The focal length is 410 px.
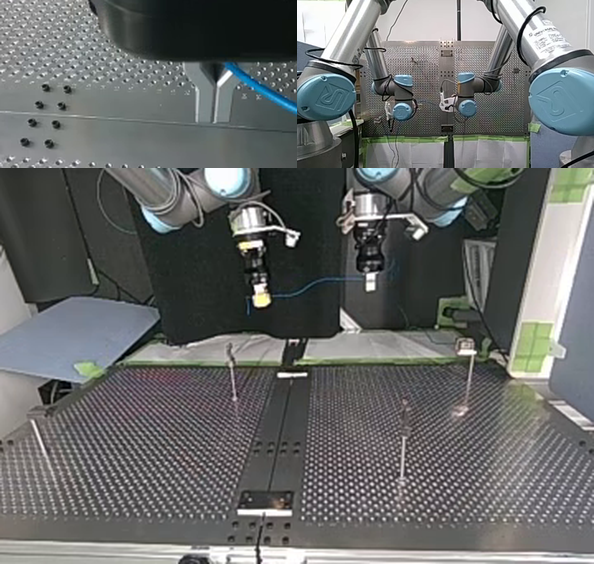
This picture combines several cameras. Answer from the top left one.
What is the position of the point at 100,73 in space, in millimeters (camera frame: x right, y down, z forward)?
(-68, -15, 605)

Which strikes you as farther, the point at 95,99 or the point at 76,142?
the point at 95,99

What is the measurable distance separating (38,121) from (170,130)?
0.173 m

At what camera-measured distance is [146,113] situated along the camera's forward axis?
0.555 m

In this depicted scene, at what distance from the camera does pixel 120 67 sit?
61.3 cm

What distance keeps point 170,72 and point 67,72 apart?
0.149m

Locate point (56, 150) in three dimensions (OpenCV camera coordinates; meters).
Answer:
(-0.114, 0.083, 0.521)

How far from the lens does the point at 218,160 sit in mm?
501

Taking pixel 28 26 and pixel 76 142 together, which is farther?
pixel 28 26

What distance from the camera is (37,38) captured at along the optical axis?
0.661 meters

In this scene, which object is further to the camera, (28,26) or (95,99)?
(28,26)

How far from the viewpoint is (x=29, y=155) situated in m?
0.519

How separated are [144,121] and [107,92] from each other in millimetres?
72

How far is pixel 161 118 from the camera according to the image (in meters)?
0.547

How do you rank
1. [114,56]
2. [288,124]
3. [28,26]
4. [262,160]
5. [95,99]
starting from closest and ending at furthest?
[262,160], [288,124], [95,99], [114,56], [28,26]

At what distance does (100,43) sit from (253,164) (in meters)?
0.299

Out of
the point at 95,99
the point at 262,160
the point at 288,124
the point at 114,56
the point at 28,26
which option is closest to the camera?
the point at 262,160

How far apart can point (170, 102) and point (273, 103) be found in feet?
0.467

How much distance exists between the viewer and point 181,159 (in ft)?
1.654

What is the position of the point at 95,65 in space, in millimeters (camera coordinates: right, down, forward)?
(-77, -27, 616)

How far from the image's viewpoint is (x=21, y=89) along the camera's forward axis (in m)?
0.591

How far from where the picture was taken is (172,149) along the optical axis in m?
0.514

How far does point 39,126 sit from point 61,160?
2.45 inches
